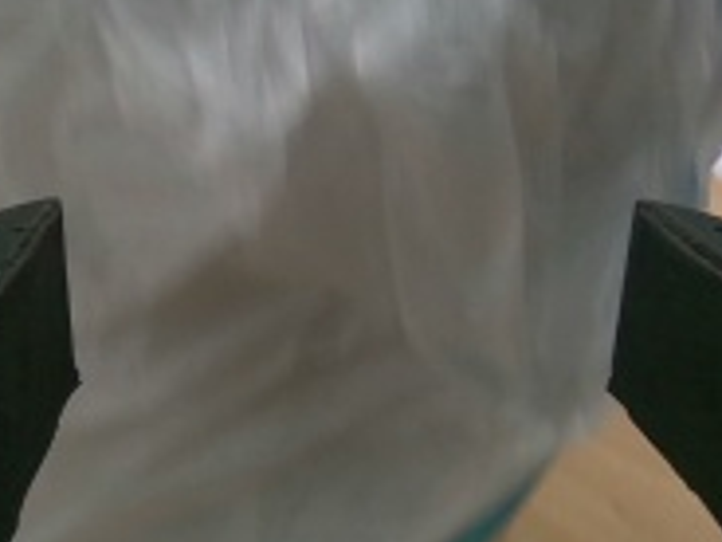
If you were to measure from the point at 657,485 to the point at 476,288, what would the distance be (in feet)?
0.778

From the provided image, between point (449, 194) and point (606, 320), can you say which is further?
point (606, 320)

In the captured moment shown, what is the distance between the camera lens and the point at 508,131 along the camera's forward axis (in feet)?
0.424

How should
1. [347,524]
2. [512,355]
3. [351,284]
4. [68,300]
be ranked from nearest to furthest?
1. [68,300]
2. [351,284]
3. [512,355]
4. [347,524]

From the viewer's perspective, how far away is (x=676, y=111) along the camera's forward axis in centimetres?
16.0

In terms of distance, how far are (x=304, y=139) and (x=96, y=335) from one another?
55 mm

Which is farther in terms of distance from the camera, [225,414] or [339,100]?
[225,414]

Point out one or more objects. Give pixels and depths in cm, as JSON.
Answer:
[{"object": "plastic bag", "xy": [225, 327], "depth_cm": 14.9}]

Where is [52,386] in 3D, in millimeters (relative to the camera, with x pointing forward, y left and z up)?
(88, 33, -12)

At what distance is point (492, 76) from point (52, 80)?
6.2 cm

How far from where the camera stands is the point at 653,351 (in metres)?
0.097

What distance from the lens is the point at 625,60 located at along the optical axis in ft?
0.470

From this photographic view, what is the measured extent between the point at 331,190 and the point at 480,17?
3.2cm

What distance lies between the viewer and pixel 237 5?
11.1 centimetres

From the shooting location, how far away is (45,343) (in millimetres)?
85

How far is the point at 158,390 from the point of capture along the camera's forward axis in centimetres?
15.9

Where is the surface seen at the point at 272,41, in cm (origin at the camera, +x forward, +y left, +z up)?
(11.2, 1.2, 3.1)

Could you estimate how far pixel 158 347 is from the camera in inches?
5.84
